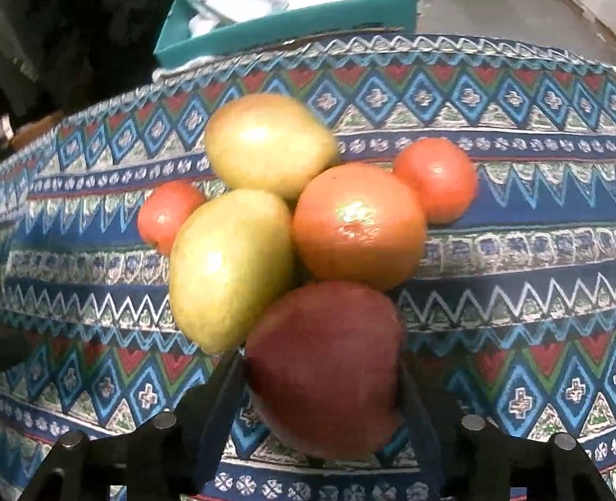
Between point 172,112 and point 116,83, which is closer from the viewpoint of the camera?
point 172,112

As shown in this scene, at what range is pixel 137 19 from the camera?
0.42 metres

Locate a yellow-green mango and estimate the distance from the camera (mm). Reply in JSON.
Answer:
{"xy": [230, 269], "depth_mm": 136}

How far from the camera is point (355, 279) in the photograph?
0.466 ft

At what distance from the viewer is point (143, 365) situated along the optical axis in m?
0.18

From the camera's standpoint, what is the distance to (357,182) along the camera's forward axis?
0.14m

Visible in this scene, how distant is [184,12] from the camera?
0.42m

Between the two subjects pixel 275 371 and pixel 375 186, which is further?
pixel 375 186

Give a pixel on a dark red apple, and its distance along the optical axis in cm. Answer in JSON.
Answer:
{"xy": [323, 368], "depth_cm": 10.4}

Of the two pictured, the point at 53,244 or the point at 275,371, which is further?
the point at 53,244

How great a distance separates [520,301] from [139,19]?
0.67 metres

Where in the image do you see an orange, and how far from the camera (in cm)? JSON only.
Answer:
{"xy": [360, 226], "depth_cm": 13.8}

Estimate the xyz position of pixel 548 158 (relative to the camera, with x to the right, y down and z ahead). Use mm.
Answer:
(165, -68, 178)

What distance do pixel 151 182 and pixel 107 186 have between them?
0.160 ft

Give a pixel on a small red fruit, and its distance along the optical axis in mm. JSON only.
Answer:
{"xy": [169, 215], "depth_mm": 173}

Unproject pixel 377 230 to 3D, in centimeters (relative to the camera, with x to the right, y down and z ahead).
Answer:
(2.9, -0.8, 13.7)

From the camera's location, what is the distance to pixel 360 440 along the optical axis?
101 millimetres

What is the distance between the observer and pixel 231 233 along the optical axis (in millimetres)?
140

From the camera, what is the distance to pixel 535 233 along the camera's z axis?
0.17 meters

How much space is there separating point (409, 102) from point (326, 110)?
60mm

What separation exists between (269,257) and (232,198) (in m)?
0.03
